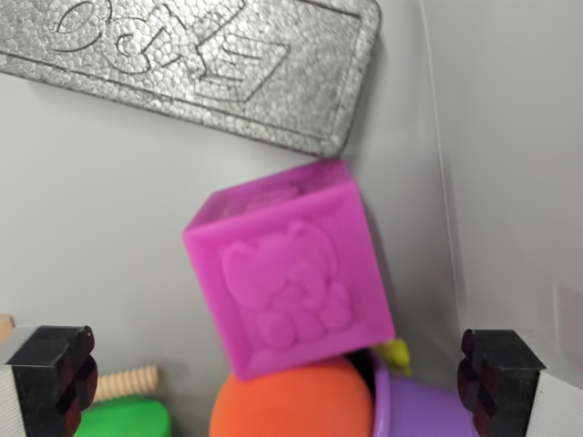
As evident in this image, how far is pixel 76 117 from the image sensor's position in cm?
18.0

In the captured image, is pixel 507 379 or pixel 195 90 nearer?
pixel 507 379

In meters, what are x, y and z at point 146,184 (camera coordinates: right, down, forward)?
(-0.062, -0.015, 0.188)

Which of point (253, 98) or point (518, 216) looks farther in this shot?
point (253, 98)

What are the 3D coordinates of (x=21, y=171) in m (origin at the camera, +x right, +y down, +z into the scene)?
(-0.111, -0.019, 0.187)

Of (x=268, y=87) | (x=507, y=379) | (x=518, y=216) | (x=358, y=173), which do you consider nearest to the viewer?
(x=507, y=379)

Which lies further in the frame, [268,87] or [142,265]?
[142,265]

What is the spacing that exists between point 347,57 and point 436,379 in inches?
5.76

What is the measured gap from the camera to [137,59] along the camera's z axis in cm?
14.9

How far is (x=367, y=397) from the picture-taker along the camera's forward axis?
0.157 m

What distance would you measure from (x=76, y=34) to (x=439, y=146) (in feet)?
0.418

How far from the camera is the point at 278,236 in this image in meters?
0.140

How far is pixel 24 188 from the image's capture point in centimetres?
18.9

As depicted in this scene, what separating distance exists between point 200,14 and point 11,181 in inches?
4.21

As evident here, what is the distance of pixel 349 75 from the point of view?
5.86 inches

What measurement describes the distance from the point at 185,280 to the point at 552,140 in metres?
0.149

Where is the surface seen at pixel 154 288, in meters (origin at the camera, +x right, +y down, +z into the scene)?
(-0.062, 0.030, 0.201)

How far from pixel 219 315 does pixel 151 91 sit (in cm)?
7.6

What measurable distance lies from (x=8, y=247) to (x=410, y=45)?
0.181m

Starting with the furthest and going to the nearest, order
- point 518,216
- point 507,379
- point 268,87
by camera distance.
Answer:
point 268,87 > point 518,216 > point 507,379

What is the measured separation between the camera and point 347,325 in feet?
0.488

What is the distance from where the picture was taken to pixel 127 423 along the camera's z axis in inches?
7.85

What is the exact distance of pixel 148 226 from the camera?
193 mm
